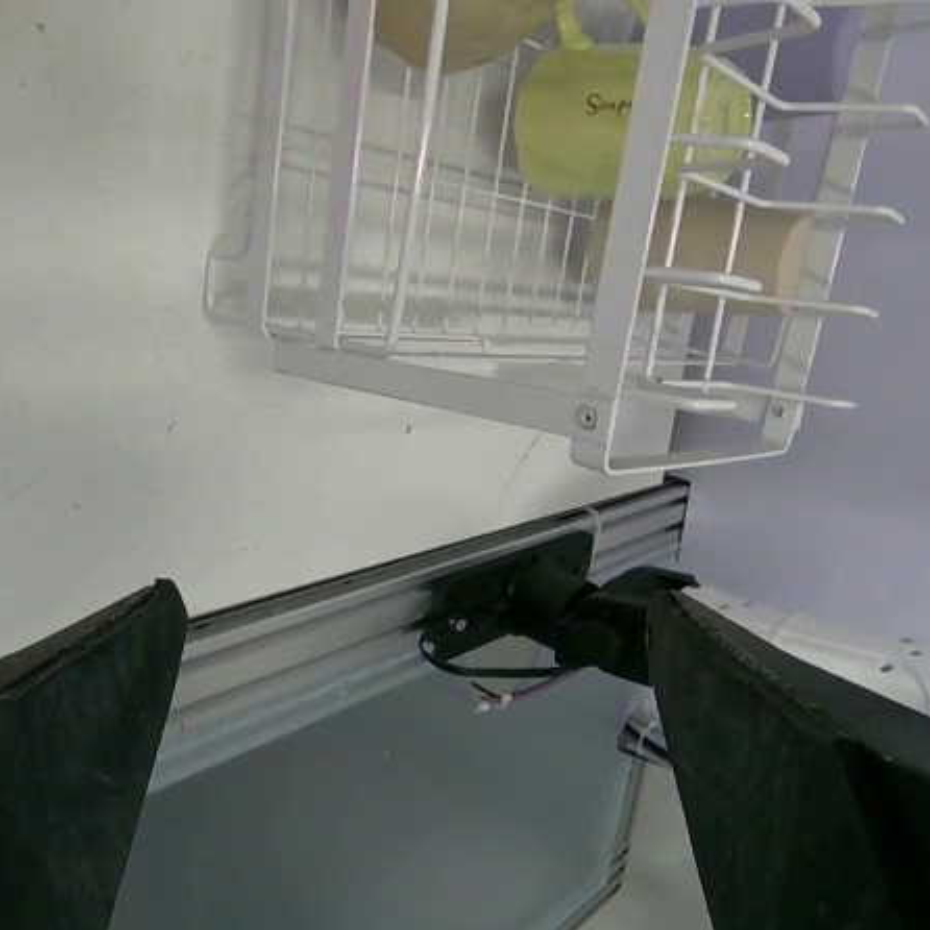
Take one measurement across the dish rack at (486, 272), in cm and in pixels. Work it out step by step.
Actual span ≈ 26.2 cm
Edge pixels: (249, 236), (843, 236)
Span in the image = 843 − 249 = 594 px
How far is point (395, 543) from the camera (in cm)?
57.1
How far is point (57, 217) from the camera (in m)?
0.350
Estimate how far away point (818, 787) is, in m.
0.082
